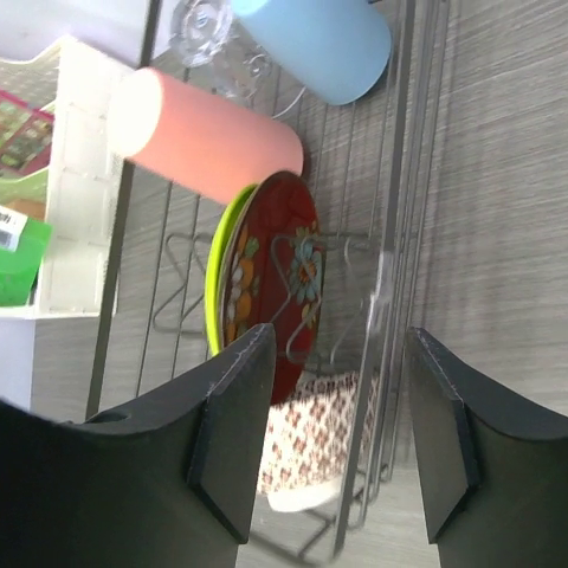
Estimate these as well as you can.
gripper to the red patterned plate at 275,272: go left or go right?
Left, no doubt.

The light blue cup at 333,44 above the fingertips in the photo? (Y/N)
Y.

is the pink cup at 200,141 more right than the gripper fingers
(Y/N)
N

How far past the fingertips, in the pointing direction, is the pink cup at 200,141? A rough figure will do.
About 193 millimetres along the axis.

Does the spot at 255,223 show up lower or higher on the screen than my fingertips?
In the photo, the spot at 255,223 appears higher than the fingertips.

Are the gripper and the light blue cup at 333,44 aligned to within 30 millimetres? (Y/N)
Y

